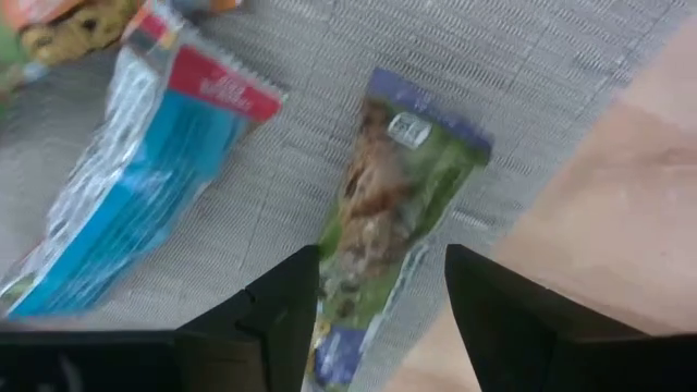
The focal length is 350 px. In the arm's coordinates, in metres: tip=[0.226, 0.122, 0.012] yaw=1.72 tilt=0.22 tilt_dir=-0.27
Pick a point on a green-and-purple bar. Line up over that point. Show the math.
Green-and-purple bar: pixel (393, 207)
Going straight down, the gripper lands at: (383, 249)
Gap right in the picture: about 0.002 m
Gap up in the picture: about 0.015 m
Picture right, in the arm's axes = (cos(yaw), sin(yaw)) = (cos(1.72), sin(1.72)) = (-0.149, 0.989)
Picture up, in the arm's axes = (-sin(yaw), cos(yaw)) = (-0.989, -0.149)
Move = gap right * picture right + gap up * picture up = 0.002 * (-0.149, 0.989) + 0.015 * (-0.989, -0.149) = (-0.015, 0.000) m
Goal = tip + move = (0.226, 0.122) + (-0.015, 0.000) = (0.211, 0.122) m
Length of the move = sqrt((-0.015)^2 + 0.000^2) = 0.015 m
Lined up already (within 0.02 m)? 0.015 < 0.02, so yes
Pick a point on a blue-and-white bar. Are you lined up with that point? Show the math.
Blue-and-white bar: pixel (163, 186)
Going straight down, the gripper lands at: (383, 249)
Gap right in the picture: about -0.069 m
Gap up in the picture: about 0.018 m
Picture right, in the arm's axes = (cos(yaw), sin(yaw)) = (cos(1.72), sin(1.72)) = (-0.149, 0.989)
Picture up, in the arm's axes = (-sin(yaw), cos(yaw)) = (-0.989, -0.149)
Move = gap right * picture right + gap up * picture up = -0.069 * (-0.149, 0.989) + 0.018 * (-0.989, -0.149) = (-0.008, -0.071) m
Goal = tip + move = (0.226, 0.122) + (-0.008, -0.071) = (0.218, 0.051) m
Length of the move = sqrt((-0.008)^2 + (-0.071)^2) = 0.071 m
Lined up (within 0.02 m)? 0.071 >= 0.02, so no
